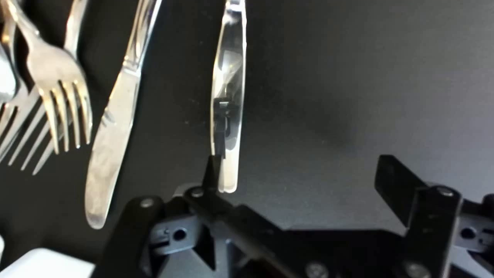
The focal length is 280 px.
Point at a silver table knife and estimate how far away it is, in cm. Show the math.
Pixel: (229, 72)
Edges: (211, 94), (243, 96)
Span in the image = √((243 − 211)² + (96 − 94)²) = 32 px
Physical span ≈ 1.9 cm
Depth = focal length × physical span / span in the image = 280 × 1.9 / 32 = 16.6 cm
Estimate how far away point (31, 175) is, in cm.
18.3
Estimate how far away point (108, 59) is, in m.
0.160
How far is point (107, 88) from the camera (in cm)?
16.6
